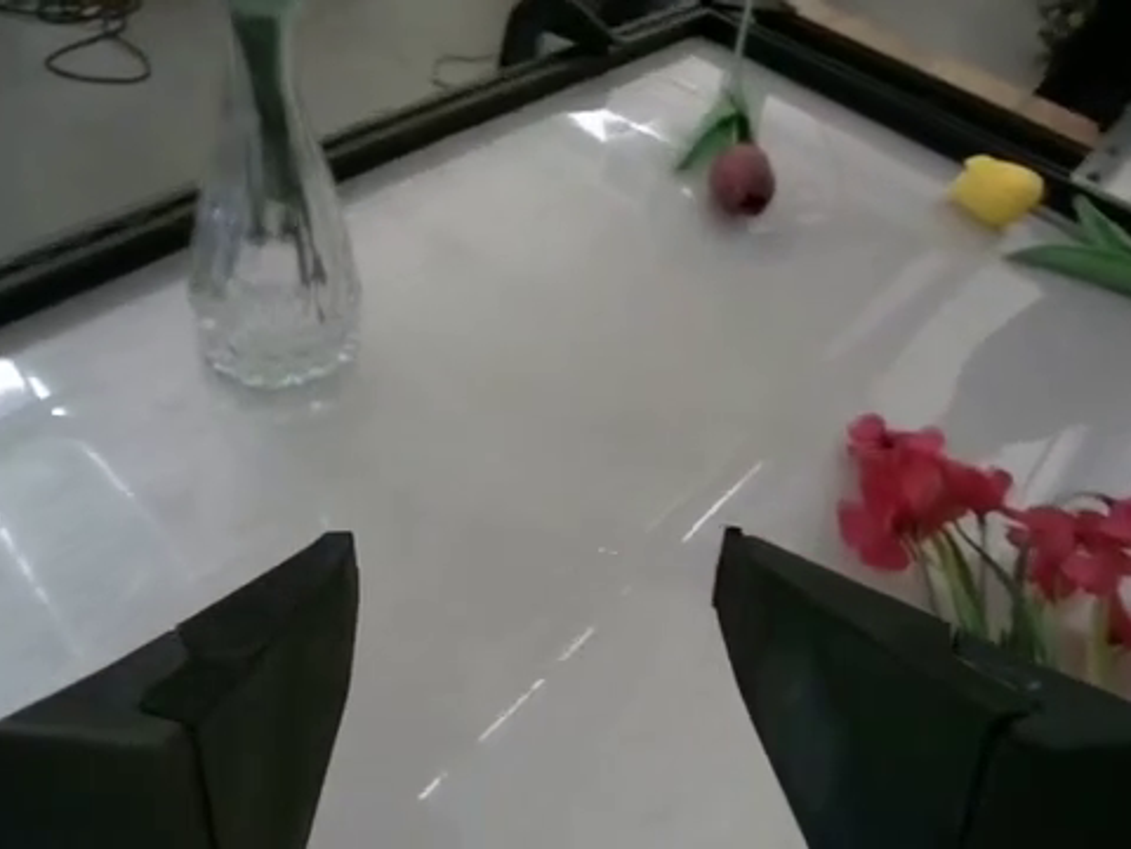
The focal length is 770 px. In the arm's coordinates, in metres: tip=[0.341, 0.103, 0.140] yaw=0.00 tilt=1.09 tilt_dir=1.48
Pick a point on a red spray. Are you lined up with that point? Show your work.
Red spray: at (1052, 548)
Going straight down, the gripper lands at: (430, 836)
Offset right in the image: about 0.219 m
Offset up in the image: about 0.092 m
Image right, in the arm's axes = (cos(yaw), sin(yaw)) = (cos(0.00), sin(0.00)) = (1.000, 0.000)
Image up, in the arm's axes = (-sin(yaw), cos(yaw)) = (0.000, 1.000)
Move = offset right * image right + offset up * image up = 0.219 * (1.000, 0.000) + 0.092 * (0.000, 1.000) = (0.219, 0.092) m
Goal = tip + move = (0.341, 0.103) + (0.219, 0.092) = (0.560, 0.195) m
Length of the move = sqrt(0.219^2 + 0.092^2) = 0.238 m
Lined up (within 0.02 m)? 0.238 >= 0.02, so no
